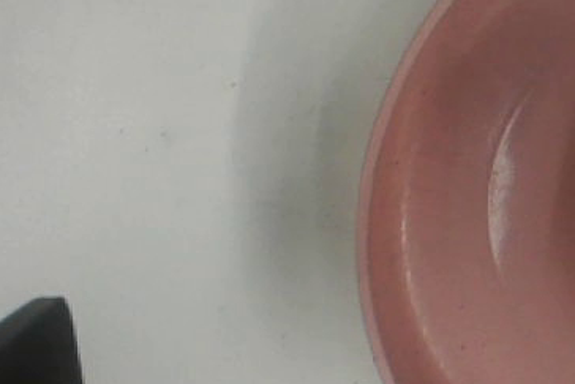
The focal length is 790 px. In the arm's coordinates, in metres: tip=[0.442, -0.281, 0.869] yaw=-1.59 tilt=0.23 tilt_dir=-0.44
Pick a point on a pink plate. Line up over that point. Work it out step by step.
Pink plate: at (506, 261)
Going straight down, the gripper lands at: (302, 177)
Gap right in the image ~ 0.063 m
Gap up in the image ~ -0.026 m
Image right, in the arm's axes = (cos(yaw), sin(yaw)) = (cos(-1.59), sin(-1.59)) = (-0.019, -1.000)
Image up, in the arm's axes = (-sin(yaw), cos(yaw)) = (1.000, -0.019)
Move = gap right * image right + gap up * image up = 0.063 * (-0.019, -1.000) + (-0.026) * (1.000, -0.019) = (-0.027, -0.063) m
Goal = tip + move = (0.442, -0.281) + (-0.027, -0.063) = (0.415, -0.344) m
Length of the move = sqrt((-0.027)**2 + (-0.063)**2) = 0.069 m
Already lined up (within 0.02 m)? 0.069 >= 0.02, so no
